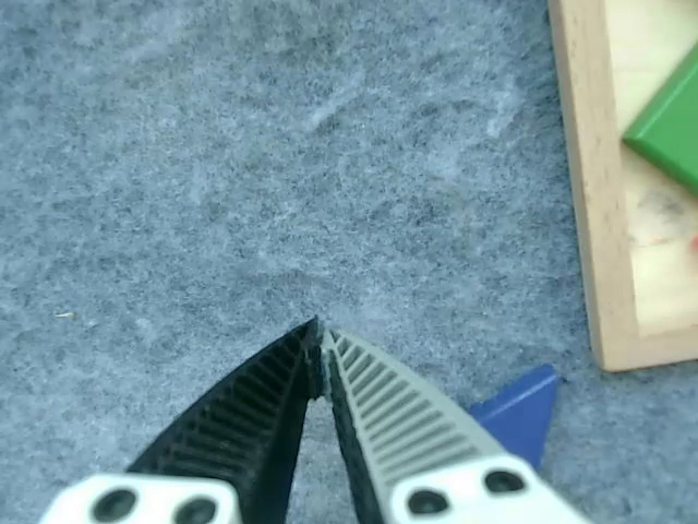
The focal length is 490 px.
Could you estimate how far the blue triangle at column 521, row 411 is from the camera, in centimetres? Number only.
13.5
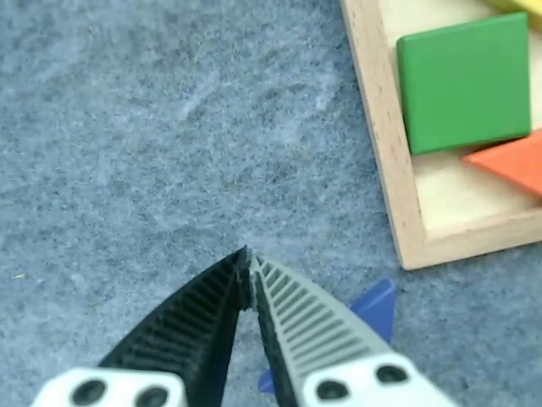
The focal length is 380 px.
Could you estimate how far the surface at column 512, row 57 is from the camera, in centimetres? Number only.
11.1
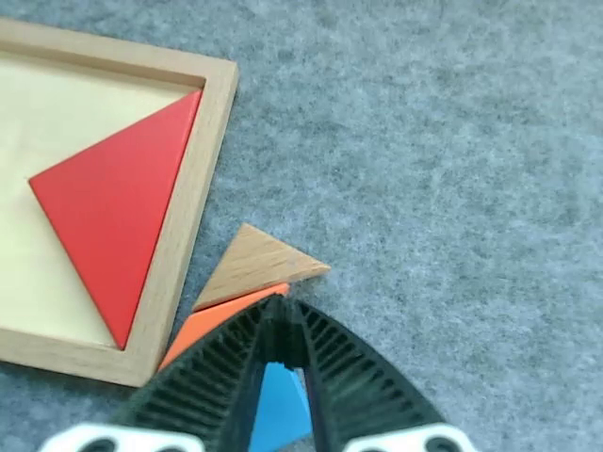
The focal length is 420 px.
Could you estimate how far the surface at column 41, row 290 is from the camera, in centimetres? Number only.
14.3
